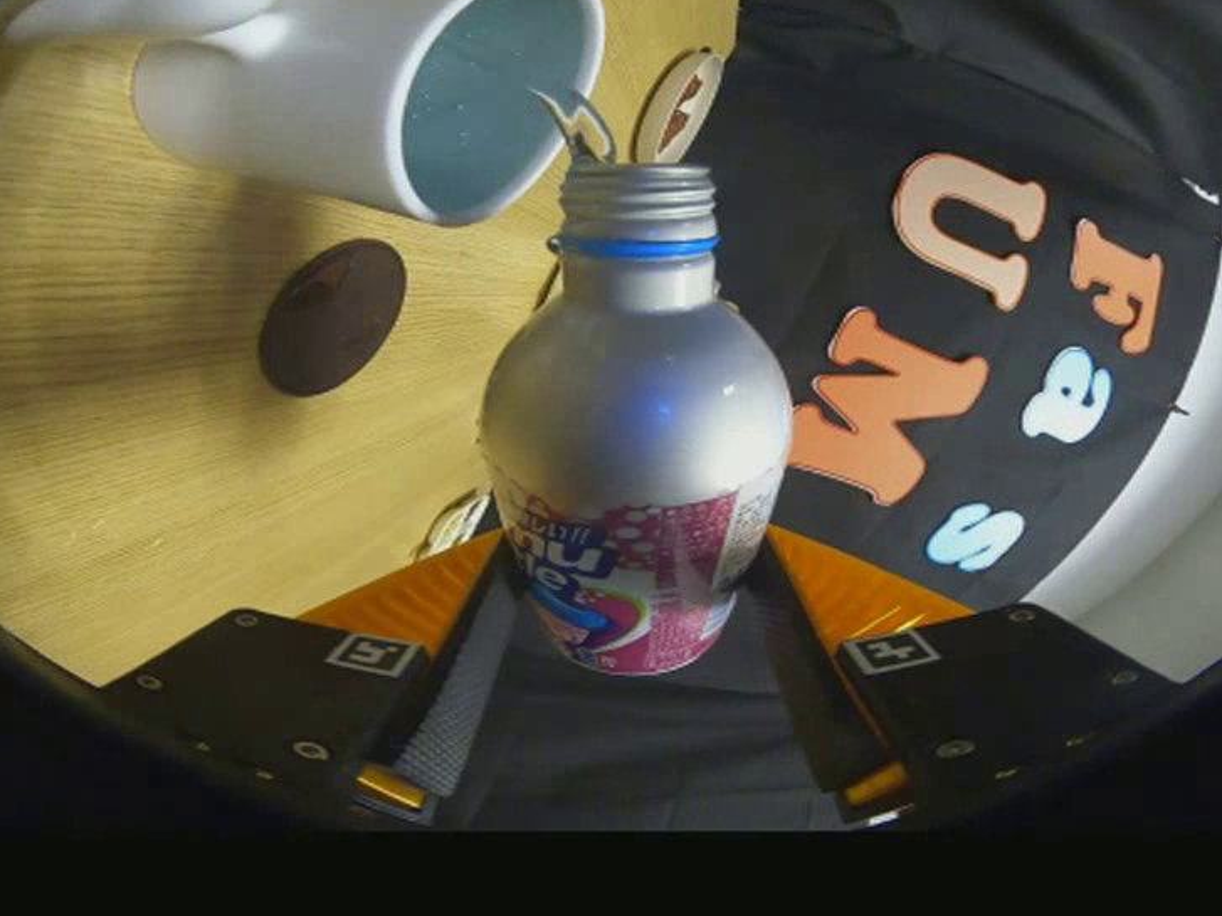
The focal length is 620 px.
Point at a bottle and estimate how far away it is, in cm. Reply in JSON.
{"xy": [634, 434], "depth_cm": 9.5}
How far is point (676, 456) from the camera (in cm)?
9.6
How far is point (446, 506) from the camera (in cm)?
66.6
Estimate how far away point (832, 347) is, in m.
0.76
